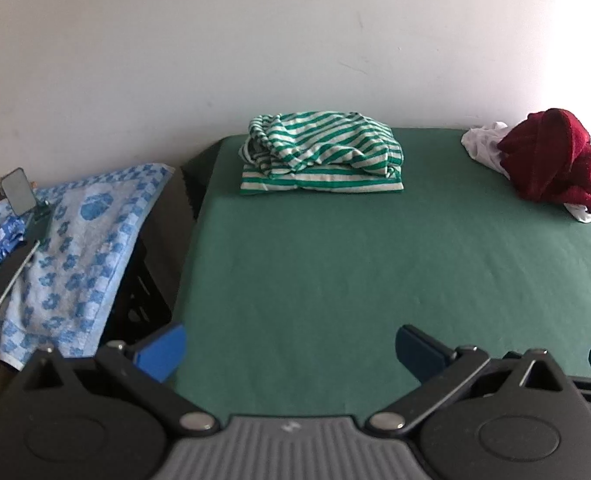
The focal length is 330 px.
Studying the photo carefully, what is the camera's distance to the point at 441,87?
578 mm

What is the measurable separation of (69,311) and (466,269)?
47.5cm

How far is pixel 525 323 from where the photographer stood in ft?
0.889

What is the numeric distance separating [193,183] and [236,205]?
11.23 inches

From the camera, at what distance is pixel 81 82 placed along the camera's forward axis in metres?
0.498

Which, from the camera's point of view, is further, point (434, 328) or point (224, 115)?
point (224, 115)

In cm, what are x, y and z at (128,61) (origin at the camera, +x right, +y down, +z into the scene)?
(-32.2, -35.0, 49.8)

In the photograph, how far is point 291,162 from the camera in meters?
0.435

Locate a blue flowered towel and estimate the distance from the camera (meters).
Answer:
(70, 246), 0.408 meters

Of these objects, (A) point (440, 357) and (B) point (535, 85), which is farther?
(B) point (535, 85)

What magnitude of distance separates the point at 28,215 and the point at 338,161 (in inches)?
21.88

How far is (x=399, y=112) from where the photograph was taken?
615 mm

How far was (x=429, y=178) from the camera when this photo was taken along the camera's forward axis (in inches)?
18.23

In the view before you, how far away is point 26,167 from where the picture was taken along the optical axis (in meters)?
0.584

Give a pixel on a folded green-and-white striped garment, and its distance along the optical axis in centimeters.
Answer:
[320,157], 44.5 centimeters

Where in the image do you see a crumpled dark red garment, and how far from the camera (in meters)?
(554, 158), 0.388 meters

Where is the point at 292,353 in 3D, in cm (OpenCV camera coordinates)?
(-0.2, 9.8, 26.9)

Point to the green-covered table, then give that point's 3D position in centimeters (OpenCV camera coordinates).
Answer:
(371,271), at (8.2, 3.4, 34.1)

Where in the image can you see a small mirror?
(18,189)

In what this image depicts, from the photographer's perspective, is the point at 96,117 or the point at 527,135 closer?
the point at 527,135

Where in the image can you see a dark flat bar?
(5, 281)

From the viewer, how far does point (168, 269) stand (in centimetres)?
81.8

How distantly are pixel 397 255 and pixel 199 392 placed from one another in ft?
0.831
